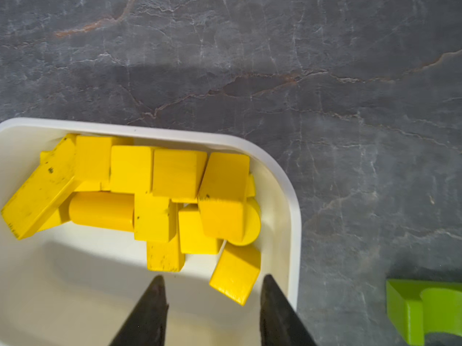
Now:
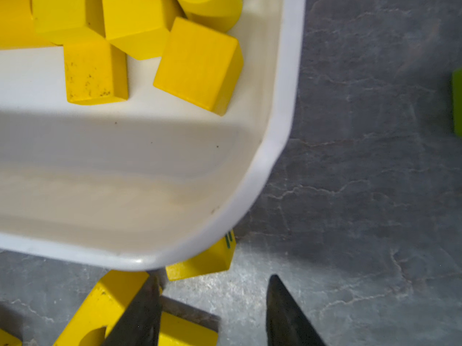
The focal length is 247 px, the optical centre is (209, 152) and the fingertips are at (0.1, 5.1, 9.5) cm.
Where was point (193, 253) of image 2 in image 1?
out of view
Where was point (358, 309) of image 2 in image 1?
out of view
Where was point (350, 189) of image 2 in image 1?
[325, 339]
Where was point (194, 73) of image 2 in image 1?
[235, 283]
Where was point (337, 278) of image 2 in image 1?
out of view
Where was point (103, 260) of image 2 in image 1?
out of view
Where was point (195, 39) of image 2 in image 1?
[236, 265]
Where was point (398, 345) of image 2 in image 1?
out of view
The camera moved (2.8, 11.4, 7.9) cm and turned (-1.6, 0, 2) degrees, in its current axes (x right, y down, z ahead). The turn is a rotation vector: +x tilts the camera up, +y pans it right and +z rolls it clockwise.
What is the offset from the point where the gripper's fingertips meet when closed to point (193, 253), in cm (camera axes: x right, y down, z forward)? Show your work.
Match in image 1: out of view, so can't triangulate
Depth ≈ 7.1 cm
Right of the camera ≈ -0.5 cm
Down from the camera ≈ 2.7 cm
From the fingertips = (right, down, depth) - fingertips = (-0.5, 2.7, 7.1) - (0.1, 5.1, 9.5) = (-0.6, -2.4, -2.4) cm
Is that point where the fingertips would close? no
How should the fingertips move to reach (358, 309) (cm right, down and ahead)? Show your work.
Match in image 1: out of view, so can't triangulate
Depth ≈ 12.3 cm
Right of the camera ≈ 7.4 cm
Down from the camera ≈ 7.3 cm
From the fingertips = (right, down, depth) - fingertips = (7.4, 7.3, 12.3) - (0.1, 5.1, 9.5) = (7.3, 2.2, 2.8) cm
Is that point where the fingertips would close? no
